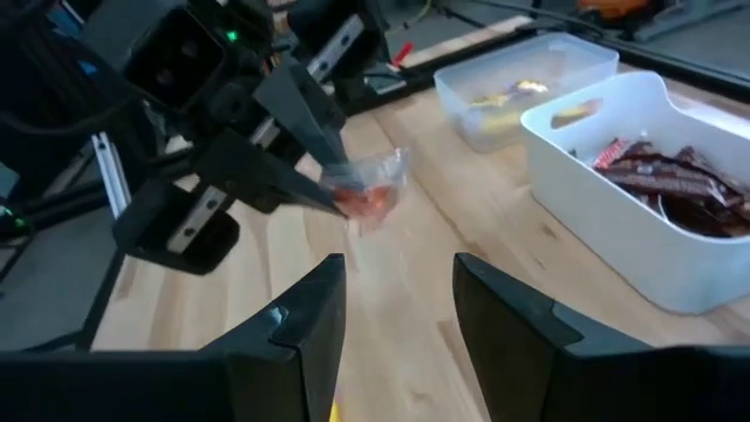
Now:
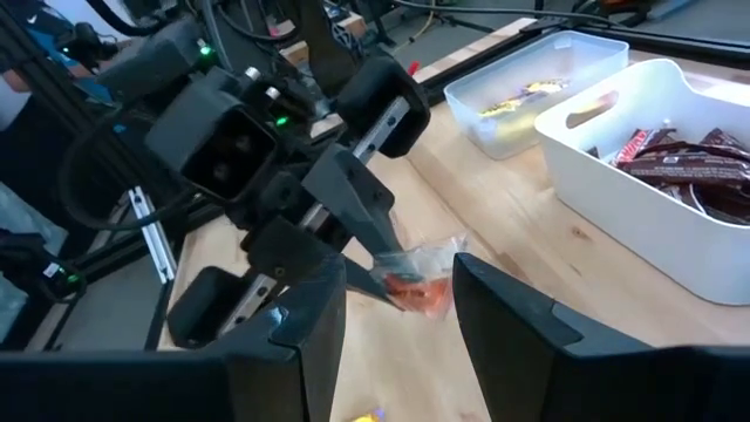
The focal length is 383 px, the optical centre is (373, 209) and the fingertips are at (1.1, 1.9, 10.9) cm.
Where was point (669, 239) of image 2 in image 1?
[634, 245]
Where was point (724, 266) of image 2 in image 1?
[680, 275]
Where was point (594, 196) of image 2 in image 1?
[568, 196]
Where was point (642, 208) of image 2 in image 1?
[613, 212]
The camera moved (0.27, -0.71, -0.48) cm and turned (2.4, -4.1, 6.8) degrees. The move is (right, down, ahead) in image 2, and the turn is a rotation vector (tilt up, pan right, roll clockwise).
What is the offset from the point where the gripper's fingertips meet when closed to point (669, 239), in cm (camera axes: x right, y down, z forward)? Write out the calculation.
In image 1: (634, 245)
Lens distortion: small, but the parallax is too slight for a reliable depth
Estimated depth ~ 24.9 cm
Right of the camera ~ 19.5 cm
Down from the camera ~ 2.0 cm
Offset = (right, down, depth) - fingertips = (19.5, 2.0, 24.9) - (1.1, 1.9, 10.9) = (18.4, 0.1, 14.0) cm
Would the fingertips close on that exact spot? no
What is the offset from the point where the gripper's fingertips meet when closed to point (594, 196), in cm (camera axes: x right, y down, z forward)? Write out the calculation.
In image 1: (568, 196)
Lens distortion: small, but the parallax is too slight for a reliable depth
Estimated depth ~ 30.8 cm
Right of the camera ~ 18.0 cm
Down from the camera ~ -1.0 cm
Offset = (right, down, depth) - fingertips = (18.0, -1.0, 30.8) - (1.1, 1.9, 10.9) = (16.9, -2.9, 19.9) cm
Would the fingertips close on that exact spot? no
